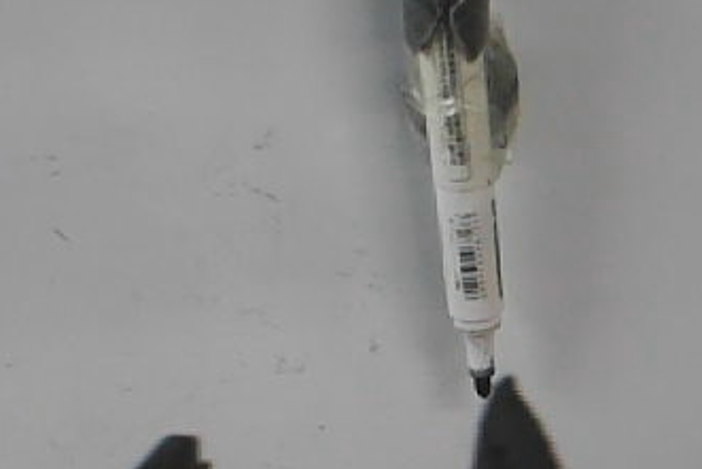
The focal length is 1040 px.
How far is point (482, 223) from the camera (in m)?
0.257
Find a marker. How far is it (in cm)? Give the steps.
Location: (459, 47)
Endpoints: (426, 131), (509, 122)
Apparent size = √((509 - 426)² + (131 - 122)²) = 83 px
Real size ≈ 2.0 cm
Depth = focal length · real size / apparent size = 1040 · 2.0 / 83 = 25.1 cm
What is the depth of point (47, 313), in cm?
29.2
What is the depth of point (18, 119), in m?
0.274
